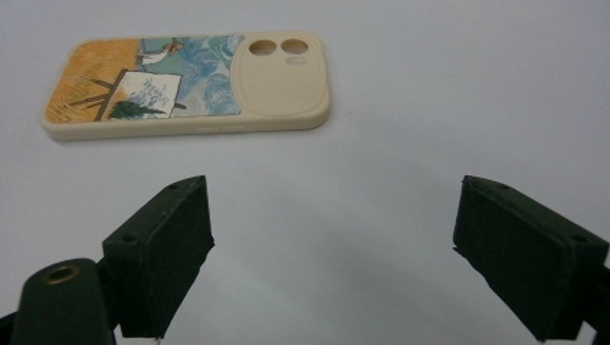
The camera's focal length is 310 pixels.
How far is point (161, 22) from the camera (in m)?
0.239
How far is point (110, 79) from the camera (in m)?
0.192
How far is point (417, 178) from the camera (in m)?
0.172
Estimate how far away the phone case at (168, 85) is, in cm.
18.8
